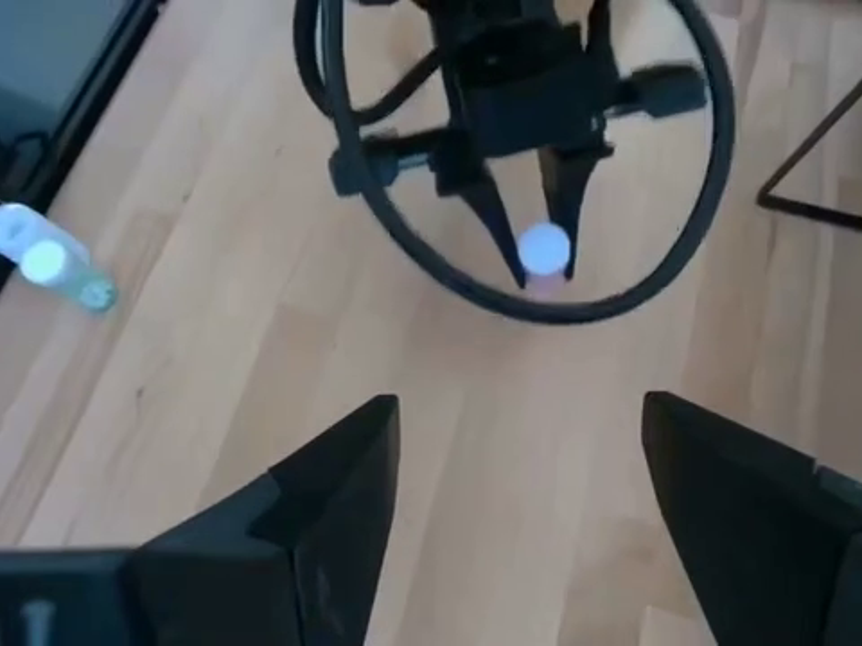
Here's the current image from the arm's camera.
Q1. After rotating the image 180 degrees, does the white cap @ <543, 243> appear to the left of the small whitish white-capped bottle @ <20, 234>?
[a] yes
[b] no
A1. [a]

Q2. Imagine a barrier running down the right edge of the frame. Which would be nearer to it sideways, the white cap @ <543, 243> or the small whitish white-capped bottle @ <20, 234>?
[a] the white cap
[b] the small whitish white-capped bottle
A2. [a]

